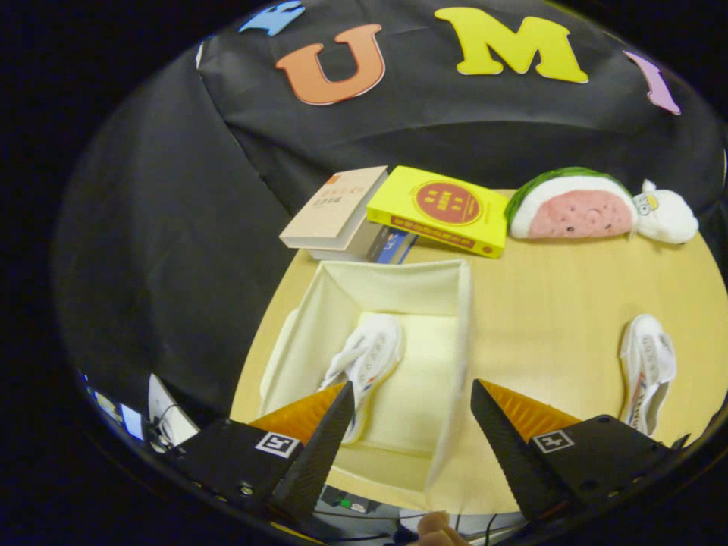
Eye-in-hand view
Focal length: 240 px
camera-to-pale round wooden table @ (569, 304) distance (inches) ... 11
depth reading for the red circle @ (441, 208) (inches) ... 17
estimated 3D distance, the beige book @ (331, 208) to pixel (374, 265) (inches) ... 11
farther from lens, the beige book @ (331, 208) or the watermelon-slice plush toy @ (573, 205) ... beige book
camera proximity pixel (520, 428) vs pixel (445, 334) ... pixel (520, 428)
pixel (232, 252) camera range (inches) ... 32
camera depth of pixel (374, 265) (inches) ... 11
